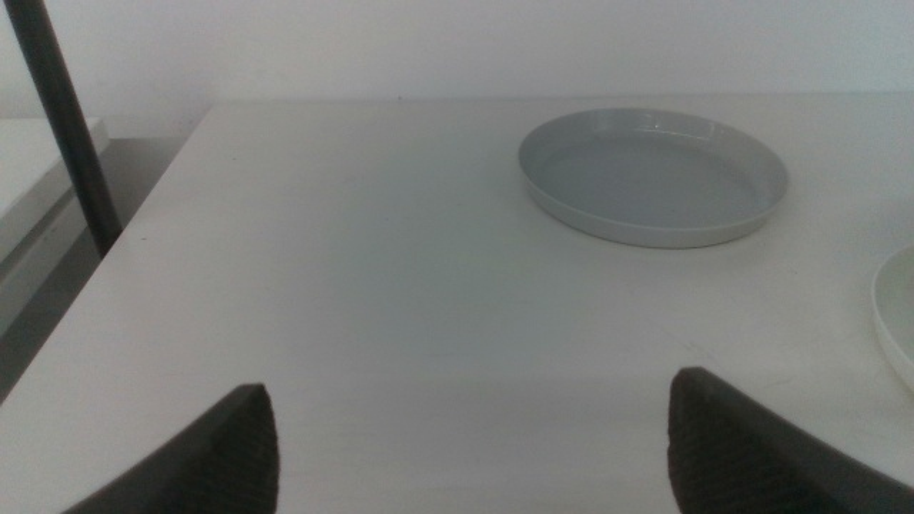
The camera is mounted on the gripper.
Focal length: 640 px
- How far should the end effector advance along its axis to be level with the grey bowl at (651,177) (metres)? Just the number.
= 0.371
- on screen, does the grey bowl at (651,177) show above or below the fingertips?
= above
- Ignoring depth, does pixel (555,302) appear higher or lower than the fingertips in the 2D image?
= higher
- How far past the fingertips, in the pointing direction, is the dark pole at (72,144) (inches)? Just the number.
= 12.0
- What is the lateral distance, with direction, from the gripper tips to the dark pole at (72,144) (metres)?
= left: 0.243
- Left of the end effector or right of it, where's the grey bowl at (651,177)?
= right
